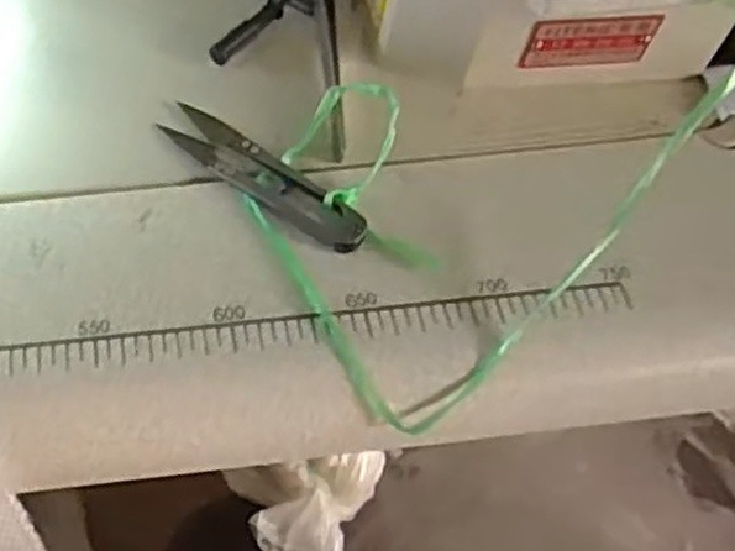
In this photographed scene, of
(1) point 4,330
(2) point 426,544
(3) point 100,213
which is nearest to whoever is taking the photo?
(1) point 4,330

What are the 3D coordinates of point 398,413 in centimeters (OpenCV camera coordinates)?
(1.0, 4.9, 34.0)

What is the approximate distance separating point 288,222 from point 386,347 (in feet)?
0.202

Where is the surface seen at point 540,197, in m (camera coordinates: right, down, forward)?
(0.068, -0.032, 0.393)

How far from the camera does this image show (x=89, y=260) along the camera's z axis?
13.37 inches

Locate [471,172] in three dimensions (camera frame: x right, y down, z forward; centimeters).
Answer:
(4.1, -4.3, 39.4)

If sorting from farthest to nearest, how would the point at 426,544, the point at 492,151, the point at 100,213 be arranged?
the point at 426,544
the point at 492,151
the point at 100,213

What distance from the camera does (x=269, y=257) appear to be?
1.151 ft

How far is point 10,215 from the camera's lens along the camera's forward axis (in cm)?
34.2

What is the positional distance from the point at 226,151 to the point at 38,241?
0.278ft

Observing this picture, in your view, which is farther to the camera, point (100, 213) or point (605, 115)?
point (605, 115)

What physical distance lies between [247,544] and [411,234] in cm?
22.3

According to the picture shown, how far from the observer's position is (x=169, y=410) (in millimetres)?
321

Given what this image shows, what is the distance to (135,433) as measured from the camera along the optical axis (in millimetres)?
318

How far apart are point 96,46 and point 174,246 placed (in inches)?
4.47

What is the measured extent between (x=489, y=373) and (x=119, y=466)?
137 millimetres

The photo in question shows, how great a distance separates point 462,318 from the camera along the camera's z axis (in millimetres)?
352

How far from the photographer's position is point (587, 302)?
0.363m

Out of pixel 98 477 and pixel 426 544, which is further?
pixel 426 544

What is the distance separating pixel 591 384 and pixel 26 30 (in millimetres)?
281

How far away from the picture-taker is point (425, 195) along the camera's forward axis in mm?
380

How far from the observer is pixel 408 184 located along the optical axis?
382mm

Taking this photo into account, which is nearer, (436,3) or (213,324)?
(213,324)
